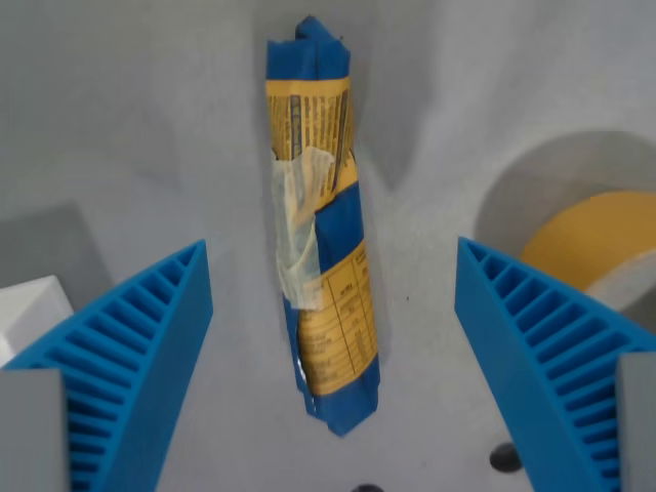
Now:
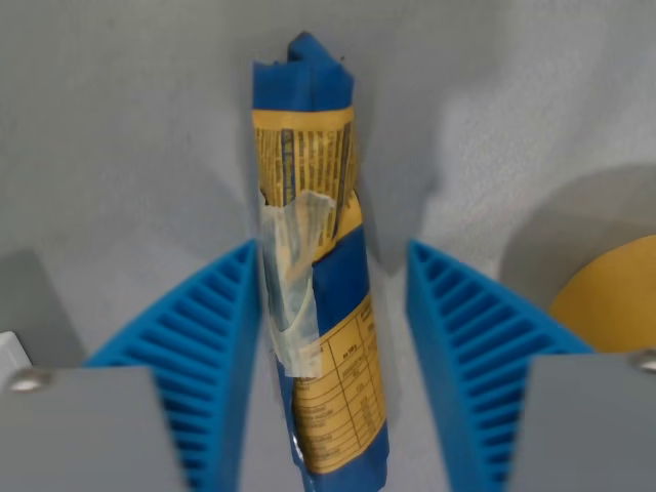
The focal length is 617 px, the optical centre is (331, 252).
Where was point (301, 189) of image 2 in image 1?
[307, 145]
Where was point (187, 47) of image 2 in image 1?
[209, 27]
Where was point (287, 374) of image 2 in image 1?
[293, 306]
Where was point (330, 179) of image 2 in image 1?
[330, 138]
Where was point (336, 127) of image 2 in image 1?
[336, 94]
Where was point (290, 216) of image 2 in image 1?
[297, 169]
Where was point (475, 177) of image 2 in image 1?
[454, 142]
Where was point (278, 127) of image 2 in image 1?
[287, 94]
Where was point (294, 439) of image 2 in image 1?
[298, 363]
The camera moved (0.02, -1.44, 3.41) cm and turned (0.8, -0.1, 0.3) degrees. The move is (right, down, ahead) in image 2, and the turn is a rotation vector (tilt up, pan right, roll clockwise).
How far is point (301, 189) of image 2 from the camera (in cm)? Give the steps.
In image 1: (307, 145)
Lens distortion: small
With the camera's turn undone = (307, 145) rotated by (-0.8, 0.1, -0.3) degrees = (308, 154)
Parallax in y = 154 - 189 = -35 px
Pixels from centre = 154 - 252 = -98 px
Depth = (focal length × move down - pixels from centre × move ahead) / parallax = (617 × (-1.44) - (-98) × 3.41) / (-35) = (-888.48 - (-334.18)) / (-35) = -554.3 / (-35) = 15.8 cm
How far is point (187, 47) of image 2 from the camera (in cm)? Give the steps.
In image 1: (209, 27)
Lens distortion: small
With the camera's turn undone = (209, 27) rotated by (-0.8, 0.1, -0.3) degrees = (210, 37)
Parallax in x = 210 - 187 = 23 px
Pixels from centre = 210 - 331 = -121 px
Depth = (focal length × move right - pixels from centre × move ahead) / parallax = (617 × 0.02 - (-121) × 3.41) / 23 = (12.34 - (-412.61)) / 23 = 424.95 / 23 = 18.5 cm
